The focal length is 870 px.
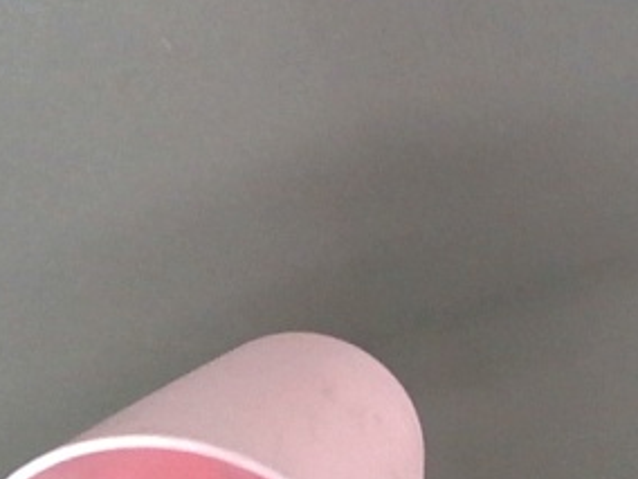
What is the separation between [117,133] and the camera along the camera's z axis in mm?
461

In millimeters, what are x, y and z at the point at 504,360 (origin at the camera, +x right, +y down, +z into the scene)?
(103, 67, 470)

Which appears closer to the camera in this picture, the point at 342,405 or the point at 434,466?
the point at 342,405

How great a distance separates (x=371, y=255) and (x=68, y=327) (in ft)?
0.60

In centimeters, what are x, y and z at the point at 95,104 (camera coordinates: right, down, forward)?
(-10.9, -6.7, 45.7)

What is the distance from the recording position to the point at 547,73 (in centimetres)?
40.4

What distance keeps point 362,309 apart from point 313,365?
29.9 centimetres

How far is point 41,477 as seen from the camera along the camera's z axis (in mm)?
148

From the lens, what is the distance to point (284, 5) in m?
0.42

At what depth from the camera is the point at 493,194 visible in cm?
43.3

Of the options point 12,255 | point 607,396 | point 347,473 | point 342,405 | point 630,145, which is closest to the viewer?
point 347,473

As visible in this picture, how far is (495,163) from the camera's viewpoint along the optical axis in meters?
0.43

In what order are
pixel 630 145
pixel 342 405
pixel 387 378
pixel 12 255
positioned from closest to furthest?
pixel 342 405 < pixel 387 378 < pixel 630 145 < pixel 12 255

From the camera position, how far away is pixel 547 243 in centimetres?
43.8

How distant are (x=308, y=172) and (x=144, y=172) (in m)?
0.09

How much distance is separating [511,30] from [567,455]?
0.803 feet

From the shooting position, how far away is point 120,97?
0.45 metres

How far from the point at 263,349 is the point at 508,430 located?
0.33 m

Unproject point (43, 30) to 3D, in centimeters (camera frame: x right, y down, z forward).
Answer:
(-13.0, -10.0, 44.7)

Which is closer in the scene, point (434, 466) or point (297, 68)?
point (297, 68)

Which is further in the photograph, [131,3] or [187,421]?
[131,3]

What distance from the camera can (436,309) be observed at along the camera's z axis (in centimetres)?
46.5

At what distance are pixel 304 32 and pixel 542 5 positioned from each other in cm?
11.2
